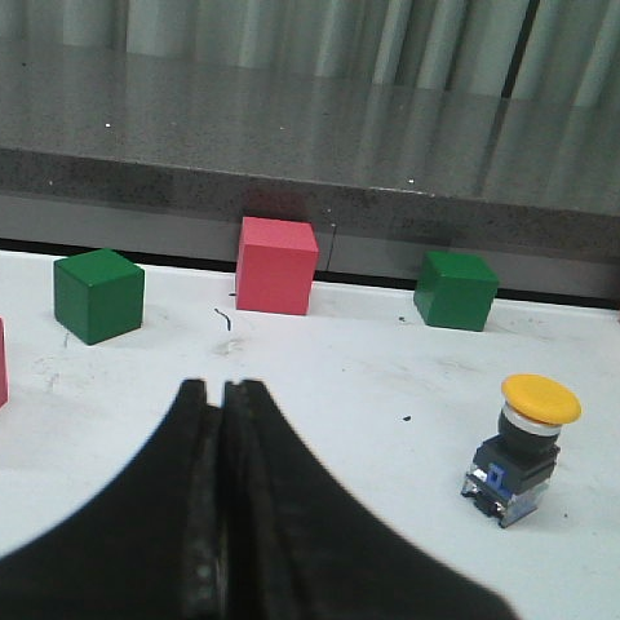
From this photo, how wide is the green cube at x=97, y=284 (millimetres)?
Maybe 64 millimetres.
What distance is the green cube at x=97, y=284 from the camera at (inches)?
The green cube at x=97, y=284 sits about 17.2 inches away.
